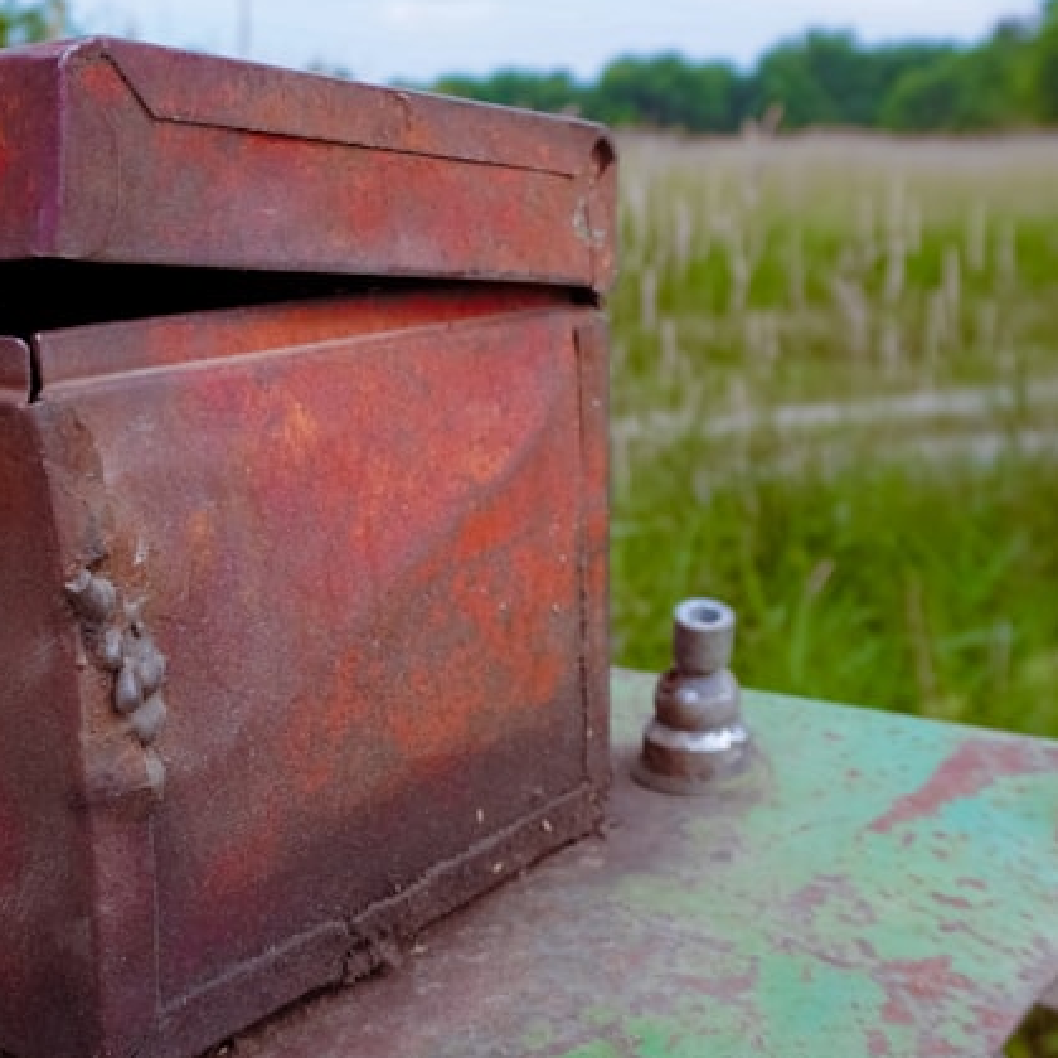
(1) In this picture, how far from the camera is the rusty bolt, in centimetres? Round it.
Solution: 65 centimeters
(2) How much larger is the depth of the spot at (406, 560) than that of the toolbox lid at pixel (127, 175), in centimetres? Round it.
Solution: 9 centimeters
(3) Need to know how much deeper the spot at (512, 638) is than the spot at (230, 789). I need it in centimetres. Round it.
Solution: 9 centimeters
(4) Estimate depth: the toolbox side panel at pixel (351, 636). I need it in centimetres. Round it.
Solution: 49 centimeters
(5) Tell me how far into the scene the spot at (366, 651) sits, measured from the camera. I need it in centimetres. Round it.
Solution: 50 centimeters
